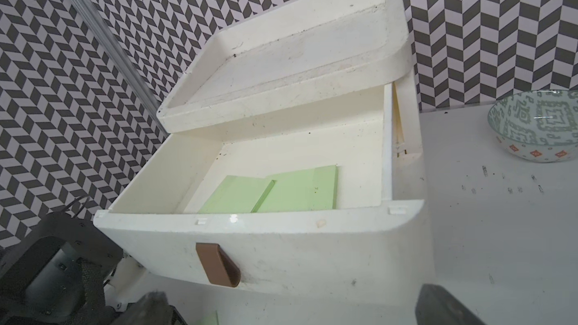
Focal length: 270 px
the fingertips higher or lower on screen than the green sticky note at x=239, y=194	lower
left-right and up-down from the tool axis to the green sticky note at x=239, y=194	left 4 cm and down 9 cm
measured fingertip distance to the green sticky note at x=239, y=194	20 cm
